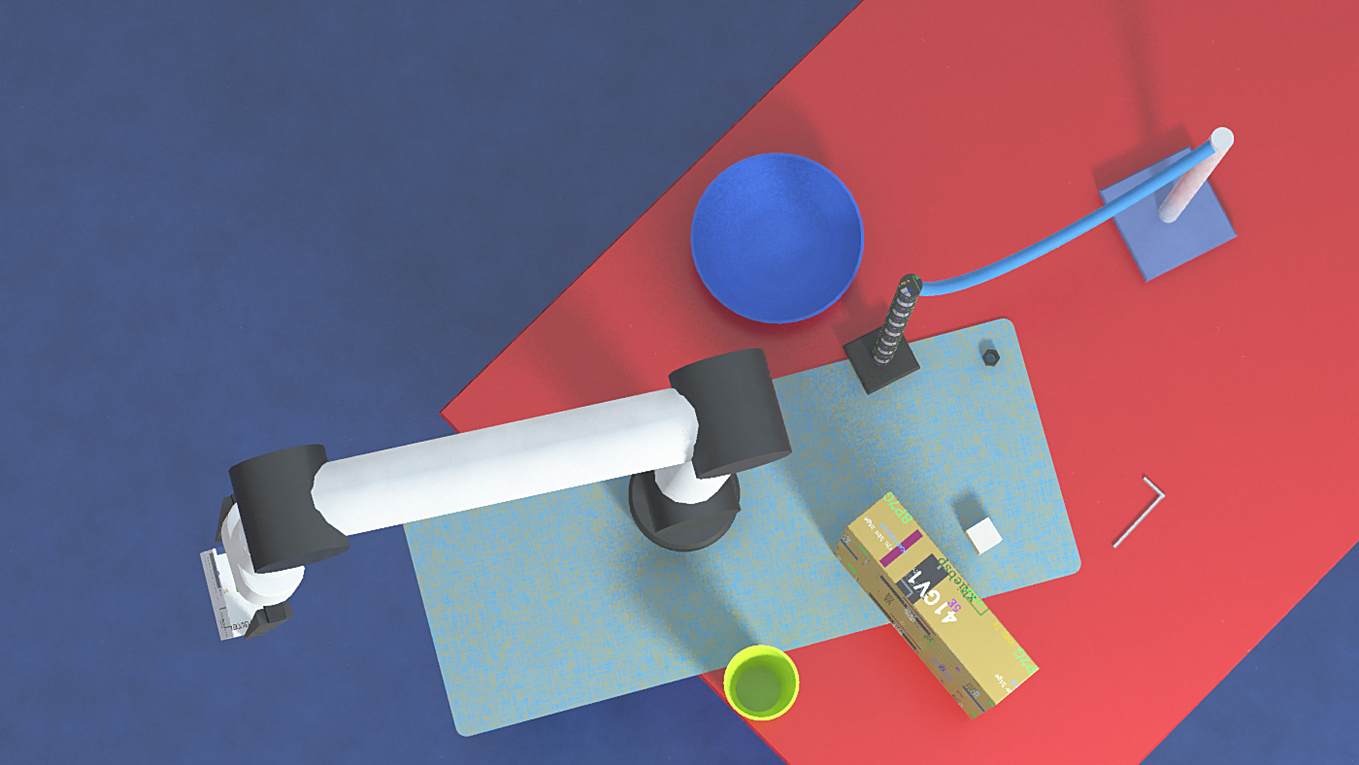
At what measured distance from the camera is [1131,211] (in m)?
3.84

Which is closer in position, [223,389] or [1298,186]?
[1298,186]

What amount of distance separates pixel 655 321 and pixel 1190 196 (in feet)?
1.85

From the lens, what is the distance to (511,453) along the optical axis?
3.24m

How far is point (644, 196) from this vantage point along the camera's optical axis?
4.68 meters

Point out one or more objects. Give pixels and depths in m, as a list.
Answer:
- bowl [777,238]: 3.849 m
- cup [761,682]: 3.784 m

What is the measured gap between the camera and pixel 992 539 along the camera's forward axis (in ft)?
12.40

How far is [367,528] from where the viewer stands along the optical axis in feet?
10.72

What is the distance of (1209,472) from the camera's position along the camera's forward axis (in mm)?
3822

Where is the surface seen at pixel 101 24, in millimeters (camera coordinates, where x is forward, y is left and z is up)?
(4712, 732, 453)

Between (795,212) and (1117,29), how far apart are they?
1.280ft

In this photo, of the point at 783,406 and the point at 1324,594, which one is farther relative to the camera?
the point at 1324,594

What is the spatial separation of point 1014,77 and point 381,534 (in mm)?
1152

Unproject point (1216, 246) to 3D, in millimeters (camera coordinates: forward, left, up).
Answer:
(3842, -555, 141)

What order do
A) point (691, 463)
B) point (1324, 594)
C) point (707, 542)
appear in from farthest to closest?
point (1324, 594), point (707, 542), point (691, 463)

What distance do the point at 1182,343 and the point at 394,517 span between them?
97.9 cm

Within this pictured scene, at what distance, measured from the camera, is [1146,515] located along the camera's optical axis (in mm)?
3812

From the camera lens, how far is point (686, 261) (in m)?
3.85
